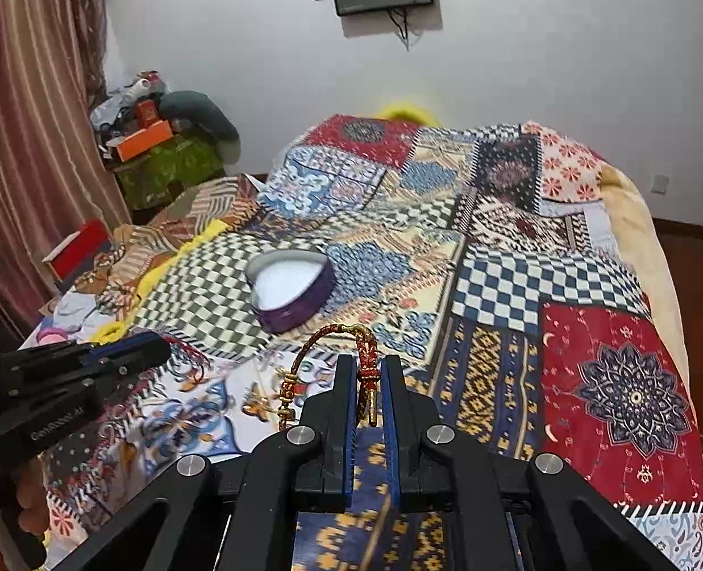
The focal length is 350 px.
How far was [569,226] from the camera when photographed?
0.504m

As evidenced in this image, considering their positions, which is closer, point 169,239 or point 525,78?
point 169,239

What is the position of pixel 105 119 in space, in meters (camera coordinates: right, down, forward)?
(-1.345, -0.895, 1.407)

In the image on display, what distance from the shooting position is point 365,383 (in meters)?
0.120

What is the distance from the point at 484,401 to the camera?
23.2 cm

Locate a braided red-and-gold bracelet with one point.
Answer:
[316, 345]

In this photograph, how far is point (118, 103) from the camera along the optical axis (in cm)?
142.5

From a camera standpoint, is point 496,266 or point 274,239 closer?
point 496,266

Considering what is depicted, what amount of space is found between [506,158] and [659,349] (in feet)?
1.773

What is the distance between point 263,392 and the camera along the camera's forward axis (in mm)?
258

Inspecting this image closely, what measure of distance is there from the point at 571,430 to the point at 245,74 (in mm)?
1832

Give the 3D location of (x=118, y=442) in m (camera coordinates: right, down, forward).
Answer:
(-0.201, 0.135, 0.231)

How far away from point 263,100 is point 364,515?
1775mm

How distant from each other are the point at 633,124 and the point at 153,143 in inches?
84.38

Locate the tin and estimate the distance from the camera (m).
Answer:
(290, 290), 0.369 m

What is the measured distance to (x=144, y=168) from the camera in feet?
4.703

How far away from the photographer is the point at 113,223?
5.282 feet

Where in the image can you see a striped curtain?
[4, 104]

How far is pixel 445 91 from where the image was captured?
1.258 meters

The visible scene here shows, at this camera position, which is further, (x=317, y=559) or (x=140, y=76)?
(x=140, y=76)
